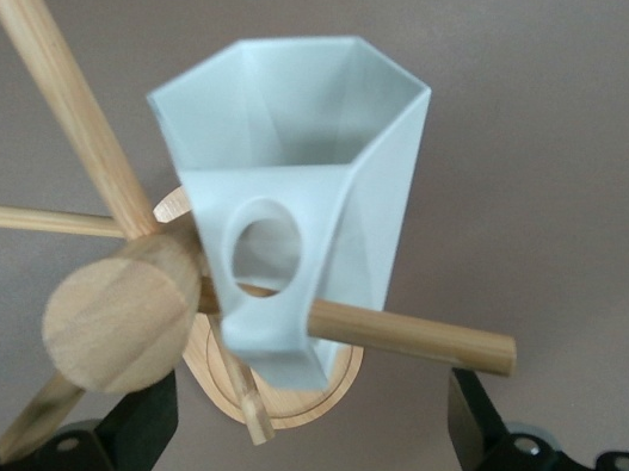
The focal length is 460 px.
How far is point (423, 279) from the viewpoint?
408 millimetres

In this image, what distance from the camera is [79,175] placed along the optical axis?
35.4 centimetres

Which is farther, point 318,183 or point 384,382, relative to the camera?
point 384,382

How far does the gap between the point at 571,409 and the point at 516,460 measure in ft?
1.40

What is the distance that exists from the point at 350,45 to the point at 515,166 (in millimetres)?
310

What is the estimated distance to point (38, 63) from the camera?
0.370ft

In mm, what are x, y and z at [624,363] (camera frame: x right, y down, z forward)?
(317, 131, 454)

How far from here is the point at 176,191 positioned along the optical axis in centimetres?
35.6

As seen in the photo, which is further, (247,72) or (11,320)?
(11,320)

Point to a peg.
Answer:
(415, 338)

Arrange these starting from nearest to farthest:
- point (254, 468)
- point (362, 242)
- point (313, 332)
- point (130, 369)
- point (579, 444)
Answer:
point (130, 369) → point (313, 332) → point (362, 242) → point (254, 468) → point (579, 444)

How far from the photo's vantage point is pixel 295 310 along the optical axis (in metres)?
0.11

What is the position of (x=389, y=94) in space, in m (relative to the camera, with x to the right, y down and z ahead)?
(0.026, -0.048, 0.154)

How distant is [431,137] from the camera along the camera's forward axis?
397mm

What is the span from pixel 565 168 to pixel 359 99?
0.34 m

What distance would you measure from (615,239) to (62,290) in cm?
49.2

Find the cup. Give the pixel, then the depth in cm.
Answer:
[303,156], 17.9 cm

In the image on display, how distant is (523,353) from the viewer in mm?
433

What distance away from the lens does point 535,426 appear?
0.44 meters
